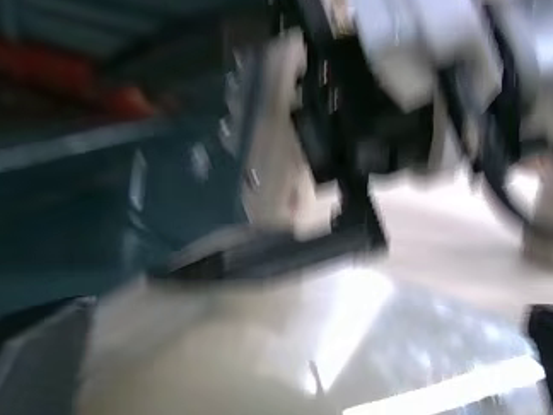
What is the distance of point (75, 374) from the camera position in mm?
90

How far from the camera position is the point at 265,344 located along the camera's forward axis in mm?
303

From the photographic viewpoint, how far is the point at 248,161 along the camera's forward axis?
36.1cm

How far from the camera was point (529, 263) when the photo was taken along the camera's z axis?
0.49 m

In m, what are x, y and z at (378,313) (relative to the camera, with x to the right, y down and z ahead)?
(0.054, 0.057, 0.358)

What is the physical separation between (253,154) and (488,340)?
0.526 ft

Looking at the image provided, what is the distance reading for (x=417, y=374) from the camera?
311mm

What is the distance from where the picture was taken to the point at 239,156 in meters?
0.36

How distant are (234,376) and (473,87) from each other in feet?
0.48

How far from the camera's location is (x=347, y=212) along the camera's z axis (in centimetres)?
25.7

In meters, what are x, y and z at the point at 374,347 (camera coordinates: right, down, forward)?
(0.048, 0.069, 0.324)

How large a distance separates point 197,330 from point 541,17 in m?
0.18

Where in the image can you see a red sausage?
(43, 64)

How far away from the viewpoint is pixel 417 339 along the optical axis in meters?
0.34

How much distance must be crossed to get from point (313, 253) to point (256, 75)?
0.356 ft
